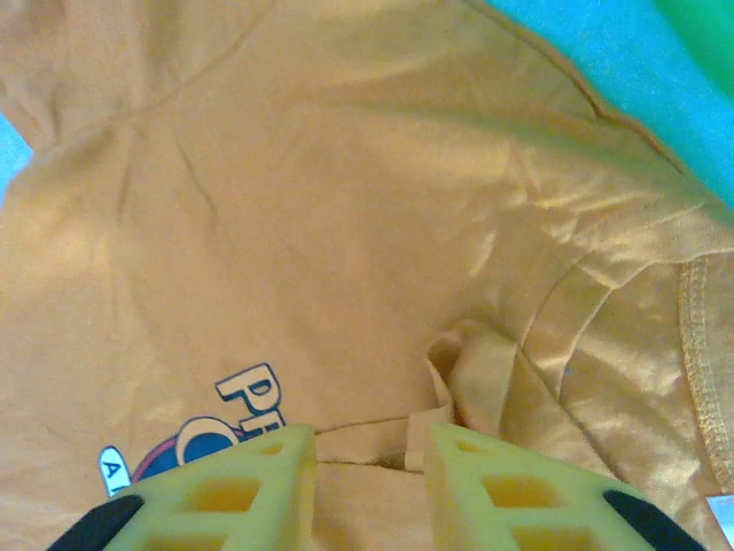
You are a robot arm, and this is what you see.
The distance between the lens and the spot at pixel (454, 63) is 158 mm.
Along the camera's viewing axis, the spot at pixel (318, 36) is 173 mm out.
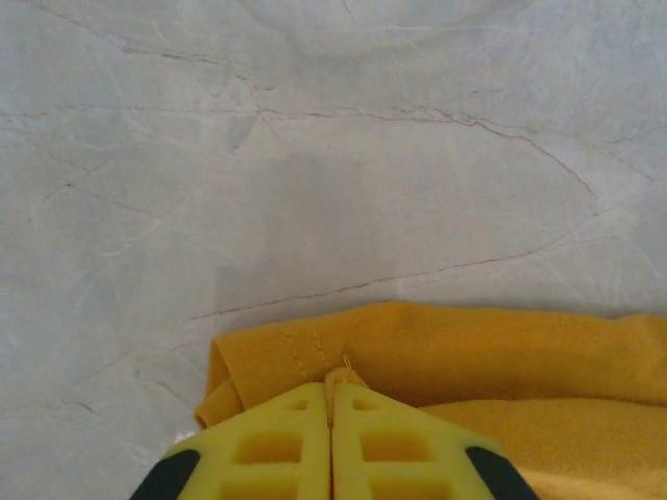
The distance between the lens and the spot at pixel (320, 436) is 67 mm.
Along the camera's viewing axis, the spot at pixel (204, 101) is 105 mm out.
